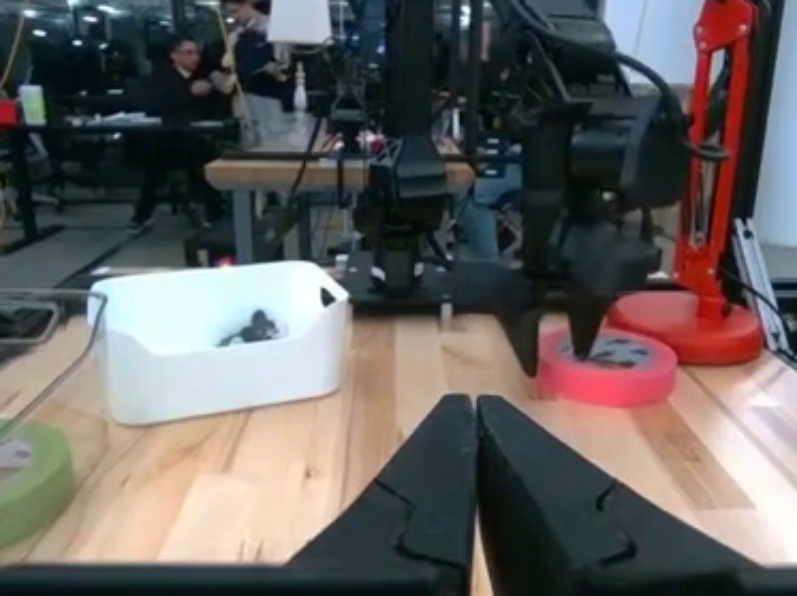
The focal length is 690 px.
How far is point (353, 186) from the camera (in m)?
2.01
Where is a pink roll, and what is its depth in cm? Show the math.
Pixel: (610, 366)
Endpoints: (539, 360), (675, 373)
Apparent size = √((675 − 539)² + (373 − 360)²) = 137 px
Actual size ≈ 11.0 cm
Distance from the camera = focal length × actual size / apparent size = 690 × 11.0 / 137 = 55.4 cm
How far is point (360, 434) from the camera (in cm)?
50.9
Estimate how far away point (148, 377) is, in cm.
50.3
